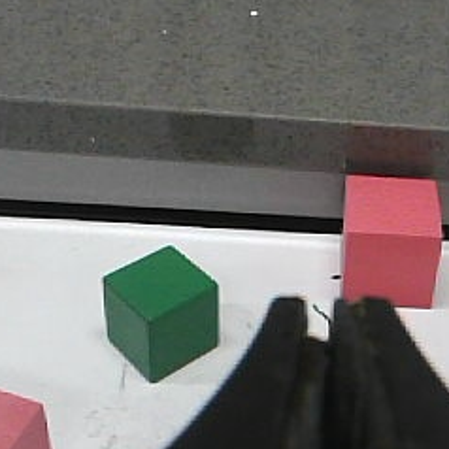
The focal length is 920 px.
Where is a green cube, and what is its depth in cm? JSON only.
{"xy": [161, 300], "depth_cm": 51.4}
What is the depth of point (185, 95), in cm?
61.2
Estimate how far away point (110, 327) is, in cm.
54.2
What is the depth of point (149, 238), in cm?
63.5
